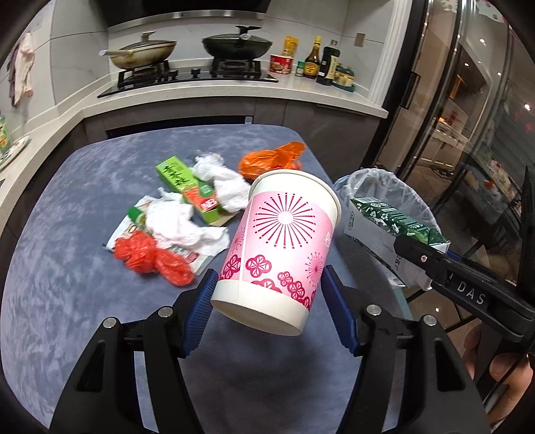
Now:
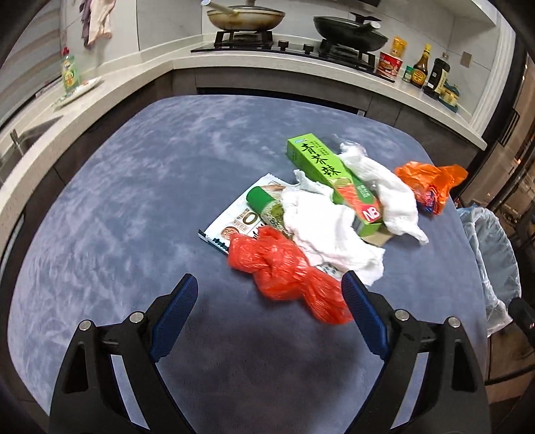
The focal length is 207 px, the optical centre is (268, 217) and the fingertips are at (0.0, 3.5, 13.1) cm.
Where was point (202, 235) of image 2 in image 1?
[104, 247]
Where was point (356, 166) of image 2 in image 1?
[197, 172]
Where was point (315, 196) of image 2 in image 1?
[169, 203]
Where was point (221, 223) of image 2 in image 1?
[115, 237]
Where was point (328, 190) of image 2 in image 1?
[178, 196]
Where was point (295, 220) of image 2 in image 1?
[152, 222]
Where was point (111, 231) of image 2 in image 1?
[54, 261]
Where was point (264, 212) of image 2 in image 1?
[137, 222]
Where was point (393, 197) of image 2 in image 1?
[223, 186]
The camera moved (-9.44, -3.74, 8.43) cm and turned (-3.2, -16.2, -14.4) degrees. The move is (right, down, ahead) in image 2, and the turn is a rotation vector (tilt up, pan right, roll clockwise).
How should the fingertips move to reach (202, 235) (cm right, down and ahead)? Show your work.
Match in image 1: (104, 247)
Lens distortion: too large to triangulate
Depth ≈ 18.4 cm
Right of the camera ≈ -6.1 cm
Down from the camera ≈ 1.8 cm
Offset = (right, down, depth) - fingertips = (-6.1, 1.8, 18.4) - (0.0, 3.5, 13.1) = (-6.1, -1.7, 5.3) cm
Between the fingers? no
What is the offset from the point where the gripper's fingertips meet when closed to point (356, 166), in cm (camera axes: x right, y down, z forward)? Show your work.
Match in image 1: (197, 172)
Lens distortion: too large to triangulate
Depth ≈ 20.4 cm
Right of the camera ≈ 9.6 cm
Down from the camera ≈ -5.5 cm
Offset = (right, down, depth) - fingertips = (9.6, -5.5, 20.4) - (0.0, 3.5, 13.1) = (9.6, -9.0, 7.3) cm
Between the fingers? no
